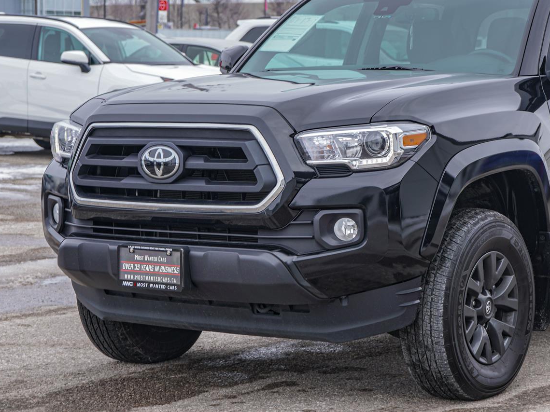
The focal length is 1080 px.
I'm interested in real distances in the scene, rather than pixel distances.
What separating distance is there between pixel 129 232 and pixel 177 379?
90cm

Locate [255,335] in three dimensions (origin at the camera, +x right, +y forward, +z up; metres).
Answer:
(-0.08, 4.23, -0.51)

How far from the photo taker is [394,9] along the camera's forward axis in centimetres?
559

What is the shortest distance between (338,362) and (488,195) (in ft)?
3.72

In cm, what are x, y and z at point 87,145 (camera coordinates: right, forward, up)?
(-77, 448, 25)

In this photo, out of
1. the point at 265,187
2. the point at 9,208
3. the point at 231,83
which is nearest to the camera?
the point at 265,187

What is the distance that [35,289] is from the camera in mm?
7146

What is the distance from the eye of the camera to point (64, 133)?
15.9 feet

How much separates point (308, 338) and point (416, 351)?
1.50 ft

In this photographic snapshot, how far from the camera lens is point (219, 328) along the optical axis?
4278mm

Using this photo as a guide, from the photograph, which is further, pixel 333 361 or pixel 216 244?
pixel 333 361

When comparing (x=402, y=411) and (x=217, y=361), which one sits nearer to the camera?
(x=402, y=411)

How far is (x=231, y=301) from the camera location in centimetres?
419

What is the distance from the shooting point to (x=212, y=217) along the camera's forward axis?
4.10m

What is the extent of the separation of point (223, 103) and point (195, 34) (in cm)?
5268

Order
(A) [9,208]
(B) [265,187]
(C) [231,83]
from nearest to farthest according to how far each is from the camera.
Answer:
(B) [265,187]
(C) [231,83]
(A) [9,208]

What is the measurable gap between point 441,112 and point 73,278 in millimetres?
1692

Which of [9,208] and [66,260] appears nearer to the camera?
[66,260]

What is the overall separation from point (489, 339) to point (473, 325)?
147 millimetres

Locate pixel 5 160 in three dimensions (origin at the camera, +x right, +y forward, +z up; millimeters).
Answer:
(-3786, 15327, 636)

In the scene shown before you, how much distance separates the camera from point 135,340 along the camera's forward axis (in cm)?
512

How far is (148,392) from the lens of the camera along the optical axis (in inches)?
186

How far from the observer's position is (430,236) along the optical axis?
408 centimetres
